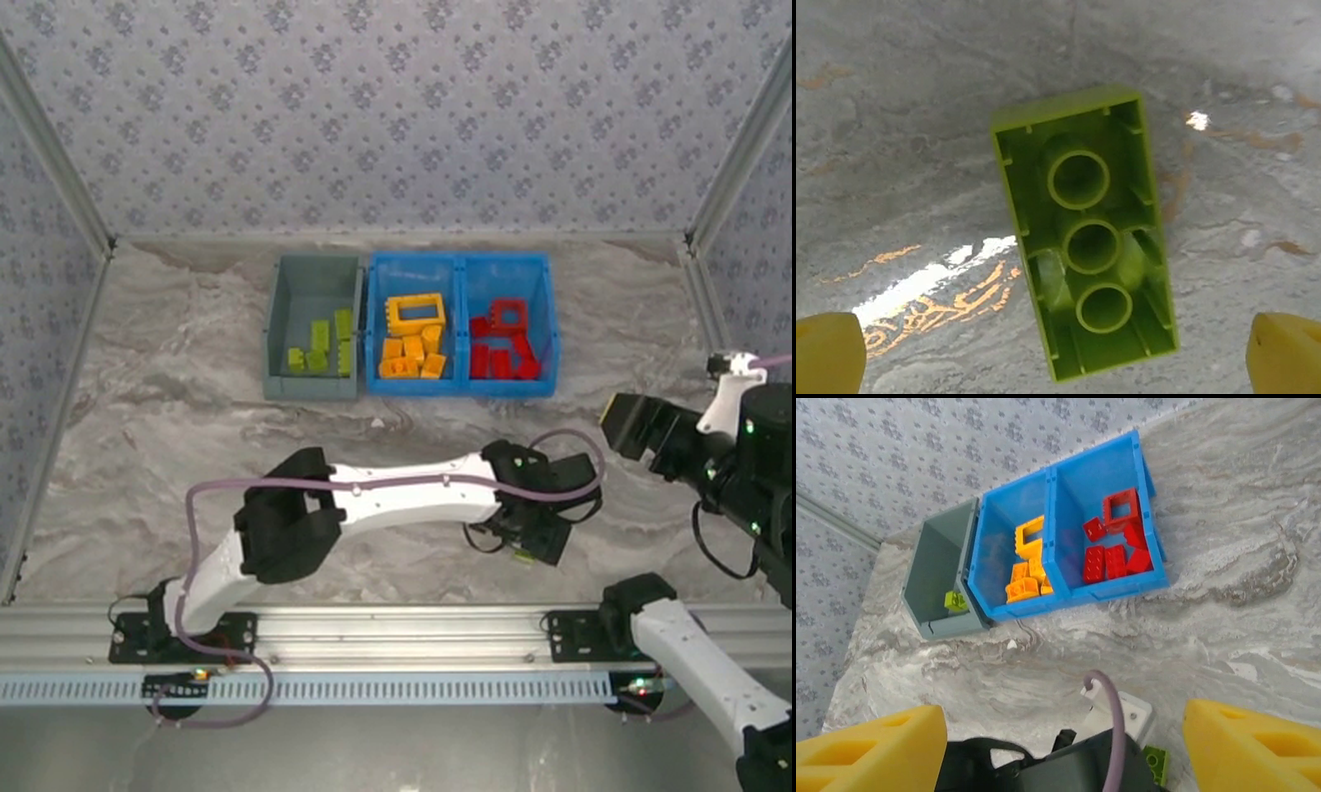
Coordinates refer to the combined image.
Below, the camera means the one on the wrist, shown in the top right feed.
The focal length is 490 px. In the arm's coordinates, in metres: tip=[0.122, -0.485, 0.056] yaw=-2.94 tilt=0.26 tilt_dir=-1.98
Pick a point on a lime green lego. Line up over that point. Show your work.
Lime green lego: pixel (1086, 230)
Going straight down, the gripper lands at: (1042, 292)
Offset right in the picture ≈ 0.011 m
Offset up in the picture ≈ 0.012 m
Picture right, in the arm's axes = (cos(yaw), sin(yaw)) = (cos(-2.94), sin(-2.94)) = (-0.980, -0.200)
Picture up, in the arm's axes = (-sin(yaw), cos(yaw)) = (0.200, -0.980)
Move = offset right × picture right + offset up × picture up = 0.011 × (-0.980, -0.200) + 0.012 × (0.200, -0.980) = (-0.008, -0.014) m
Target = tip + move = (0.122, -0.485) + (-0.008, -0.014) = (0.114, -0.499) m
Length of the move = √((-0.008)² + (-0.014)²) = 0.016 m
Lined up to begin with (within 0.02 m)? 0.016 < 0.02, so yes
